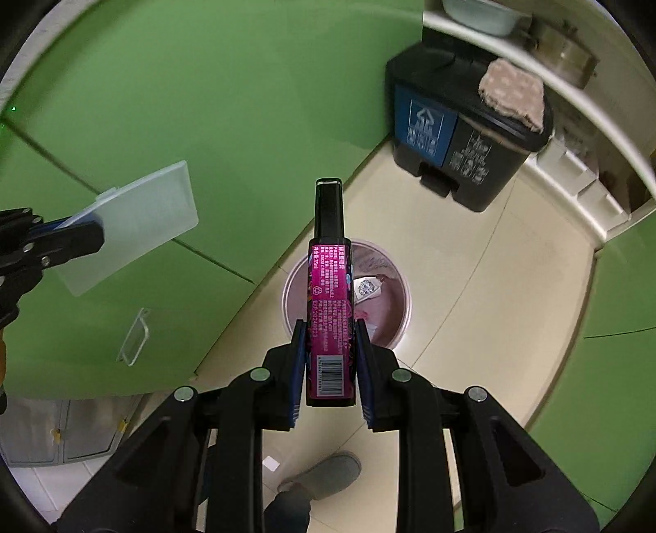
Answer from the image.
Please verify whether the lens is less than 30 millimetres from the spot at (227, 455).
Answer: no
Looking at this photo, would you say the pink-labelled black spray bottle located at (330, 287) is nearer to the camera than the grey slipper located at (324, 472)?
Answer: yes
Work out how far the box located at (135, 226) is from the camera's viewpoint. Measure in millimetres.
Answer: around 105 millimetres
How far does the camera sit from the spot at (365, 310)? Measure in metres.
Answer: around 0.561 metres
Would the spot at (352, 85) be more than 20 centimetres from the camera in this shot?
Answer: yes
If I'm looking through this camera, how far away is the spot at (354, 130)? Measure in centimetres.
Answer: around 57.0 centimetres
